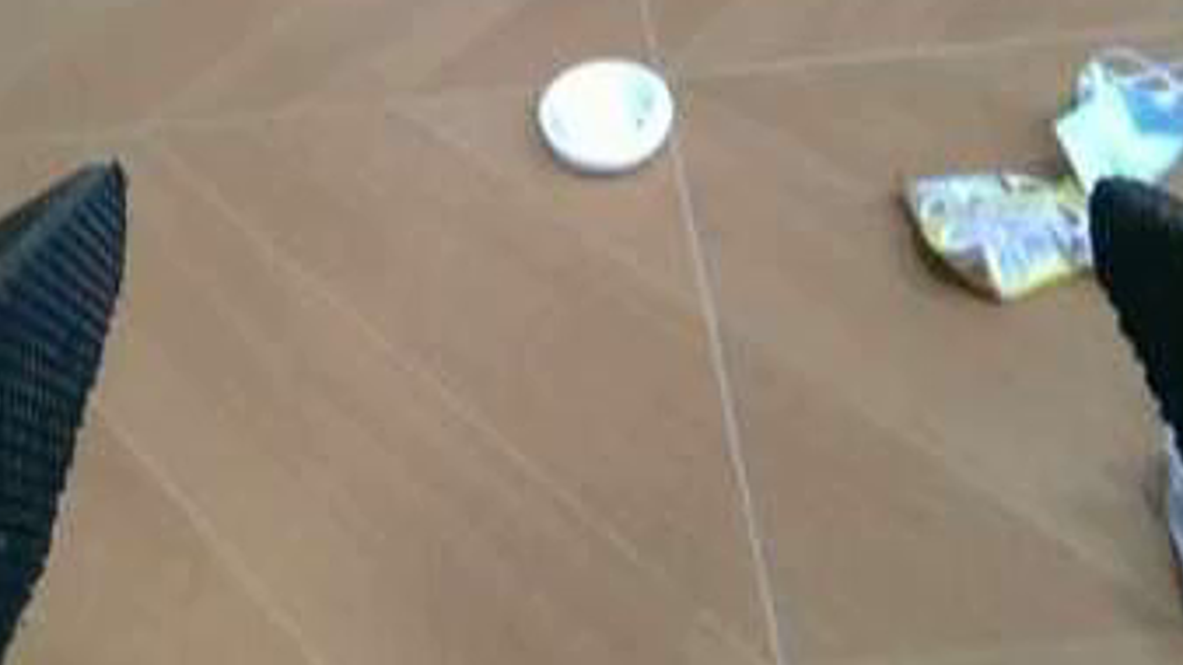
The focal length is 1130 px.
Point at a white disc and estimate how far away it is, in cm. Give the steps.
Position in the image: (603, 113)
Endpoints: (537, 117), (673, 117)
Size in pixels = 673 - 537 = 136 px
Physical size ≈ 9.6 cm
Depth = focal length · physical size / size in pixels = 1130 · 9.6 / 136 = 79.8 cm
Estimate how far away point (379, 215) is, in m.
0.777
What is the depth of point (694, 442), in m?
0.629
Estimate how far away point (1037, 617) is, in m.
0.545
